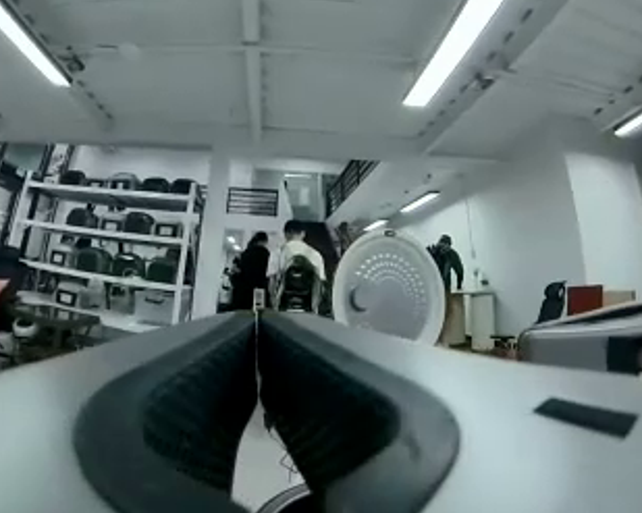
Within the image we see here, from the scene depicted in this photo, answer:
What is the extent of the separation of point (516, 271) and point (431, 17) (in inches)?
121.52

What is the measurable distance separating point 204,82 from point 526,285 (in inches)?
162.15

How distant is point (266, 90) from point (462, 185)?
11.443 ft

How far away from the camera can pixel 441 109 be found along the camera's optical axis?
9.851ft

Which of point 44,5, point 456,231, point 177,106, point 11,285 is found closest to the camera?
point 44,5

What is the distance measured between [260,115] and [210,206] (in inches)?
43.56

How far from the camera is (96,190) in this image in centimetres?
258.3

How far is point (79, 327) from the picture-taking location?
223.3 cm

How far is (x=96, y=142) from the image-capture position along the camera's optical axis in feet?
9.80

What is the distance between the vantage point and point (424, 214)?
570.5 cm

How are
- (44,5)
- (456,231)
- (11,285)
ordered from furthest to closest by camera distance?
1. (456,231)
2. (11,285)
3. (44,5)

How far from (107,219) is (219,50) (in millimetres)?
2051

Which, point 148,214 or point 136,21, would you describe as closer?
point 136,21

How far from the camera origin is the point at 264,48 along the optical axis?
1874mm

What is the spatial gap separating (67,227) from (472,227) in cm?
510.6

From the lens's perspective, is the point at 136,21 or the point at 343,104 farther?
the point at 343,104

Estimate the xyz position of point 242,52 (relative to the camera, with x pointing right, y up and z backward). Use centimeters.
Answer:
(-58.3, 159.6, -206.5)

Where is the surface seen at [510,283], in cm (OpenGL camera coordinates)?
(231.2, -42.1, -383.9)

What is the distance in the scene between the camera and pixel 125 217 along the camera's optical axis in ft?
8.90

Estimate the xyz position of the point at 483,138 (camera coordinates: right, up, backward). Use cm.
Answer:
(200.6, 130.2, -352.4)

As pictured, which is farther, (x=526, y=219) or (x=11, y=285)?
(x=526, y=219)

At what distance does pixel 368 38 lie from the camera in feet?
6.48

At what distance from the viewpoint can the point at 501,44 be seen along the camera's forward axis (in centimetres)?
202.3
